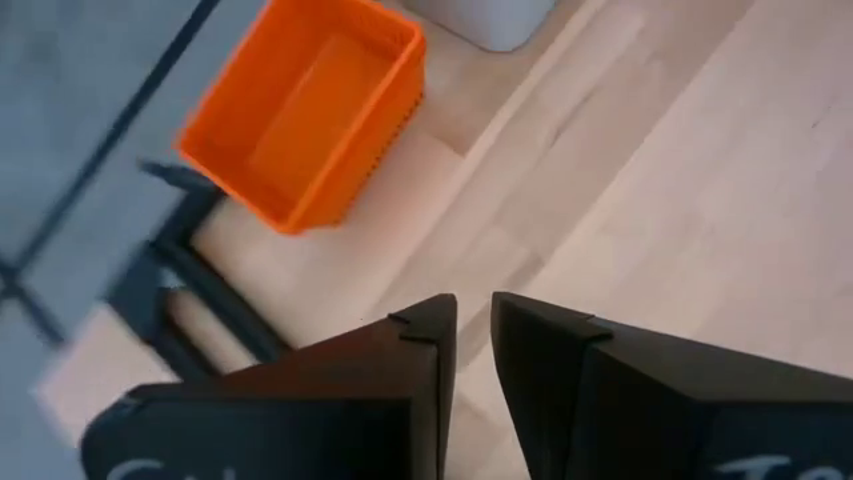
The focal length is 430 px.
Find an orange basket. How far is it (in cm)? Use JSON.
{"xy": [312, 99], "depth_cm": 35.6}
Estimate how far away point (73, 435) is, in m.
0.337
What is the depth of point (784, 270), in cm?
26.6
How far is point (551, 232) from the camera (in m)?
0.301
